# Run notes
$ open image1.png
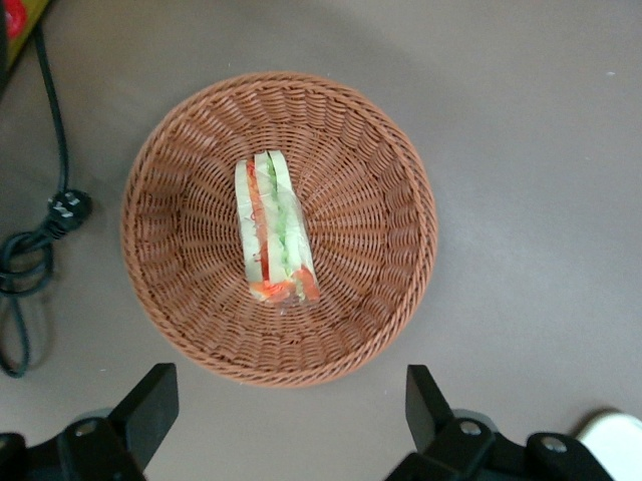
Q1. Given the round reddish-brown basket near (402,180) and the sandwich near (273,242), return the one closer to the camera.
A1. sandwich

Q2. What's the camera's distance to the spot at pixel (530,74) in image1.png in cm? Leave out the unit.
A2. 38.6

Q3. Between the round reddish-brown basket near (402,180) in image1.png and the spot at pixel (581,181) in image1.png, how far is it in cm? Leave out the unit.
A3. 19.4

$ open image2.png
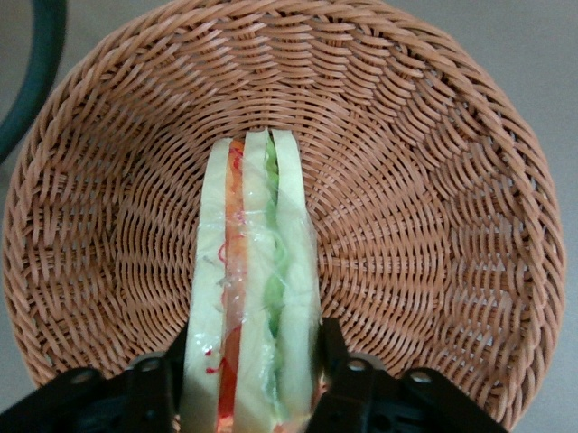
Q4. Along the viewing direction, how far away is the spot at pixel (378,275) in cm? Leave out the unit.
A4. 21.6

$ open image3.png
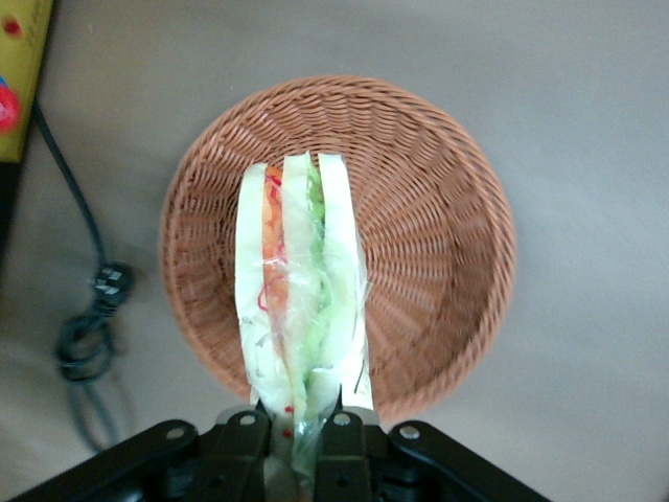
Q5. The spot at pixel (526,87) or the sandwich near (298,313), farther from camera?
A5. spot at pixel (526,87)

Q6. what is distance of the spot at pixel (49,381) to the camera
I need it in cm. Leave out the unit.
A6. 44.9

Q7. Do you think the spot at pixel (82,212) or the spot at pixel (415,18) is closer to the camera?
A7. spot at pixel (415,18)

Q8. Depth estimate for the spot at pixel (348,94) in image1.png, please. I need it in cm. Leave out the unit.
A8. 34.1

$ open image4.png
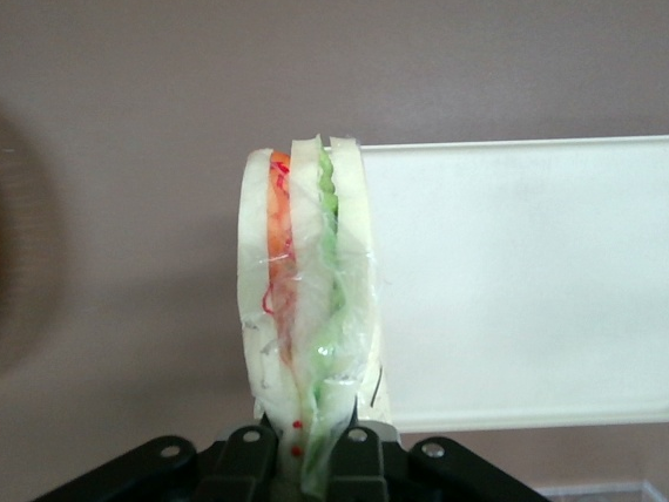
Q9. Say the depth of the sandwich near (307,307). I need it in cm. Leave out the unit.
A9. 13.9

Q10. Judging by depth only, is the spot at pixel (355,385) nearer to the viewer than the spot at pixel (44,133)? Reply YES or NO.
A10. YES

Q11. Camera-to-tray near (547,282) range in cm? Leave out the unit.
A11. 41.4

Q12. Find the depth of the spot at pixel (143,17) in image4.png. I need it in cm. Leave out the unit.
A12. 39.4

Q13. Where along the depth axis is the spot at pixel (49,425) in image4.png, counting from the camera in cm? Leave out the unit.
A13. 44.9

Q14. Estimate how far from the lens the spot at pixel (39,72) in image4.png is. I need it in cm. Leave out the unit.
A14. 40.3

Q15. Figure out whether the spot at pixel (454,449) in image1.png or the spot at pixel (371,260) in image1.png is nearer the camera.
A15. spot at pixel (454,449) in image1.png

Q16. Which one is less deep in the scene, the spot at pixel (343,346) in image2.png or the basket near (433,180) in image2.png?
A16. spot at pixel (343,346) in image2.png

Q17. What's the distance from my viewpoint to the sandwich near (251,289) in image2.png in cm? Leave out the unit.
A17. 13.4

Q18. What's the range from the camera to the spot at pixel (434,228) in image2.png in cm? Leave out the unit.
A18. 20.9

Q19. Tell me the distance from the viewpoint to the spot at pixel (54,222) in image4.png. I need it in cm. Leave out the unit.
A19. 41.9

